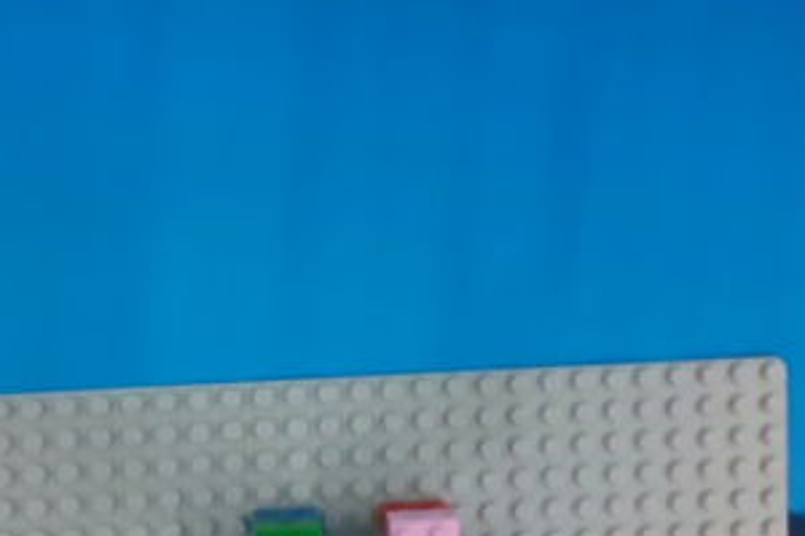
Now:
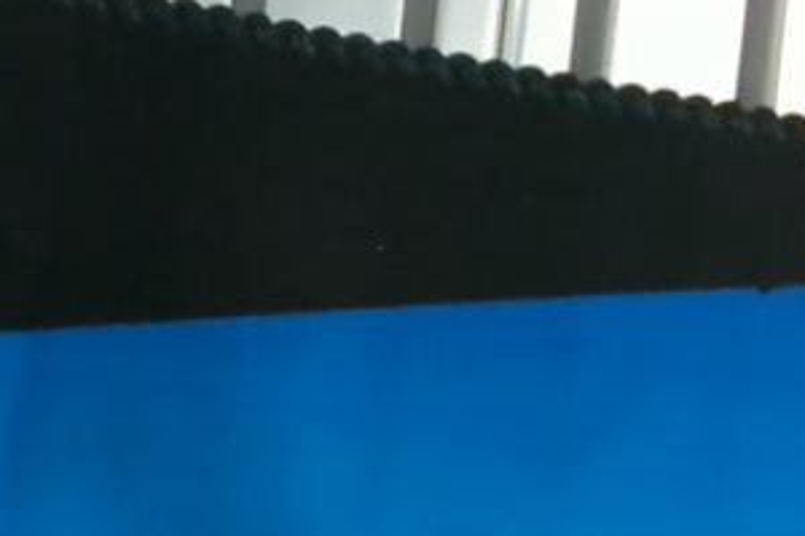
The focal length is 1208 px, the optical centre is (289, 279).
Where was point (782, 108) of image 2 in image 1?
out of view
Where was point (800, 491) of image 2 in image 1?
out of view
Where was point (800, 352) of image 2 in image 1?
out of view
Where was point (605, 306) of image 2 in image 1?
out of view
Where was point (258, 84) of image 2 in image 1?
out of view
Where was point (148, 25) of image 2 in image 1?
out of view
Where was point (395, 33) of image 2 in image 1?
out of view
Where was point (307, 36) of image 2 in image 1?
out of view
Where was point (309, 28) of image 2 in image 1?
out of view
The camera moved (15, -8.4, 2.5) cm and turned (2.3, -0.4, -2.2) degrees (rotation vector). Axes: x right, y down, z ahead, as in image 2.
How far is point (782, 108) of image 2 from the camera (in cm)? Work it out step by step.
Match in image 1: out of view, so can't triangulate
Depth by eye ≈ 28.7 cm
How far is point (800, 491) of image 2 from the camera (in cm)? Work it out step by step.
Match in image 1: out of view, so can't triangulate
Depth by eye ≈ 28.9 cm
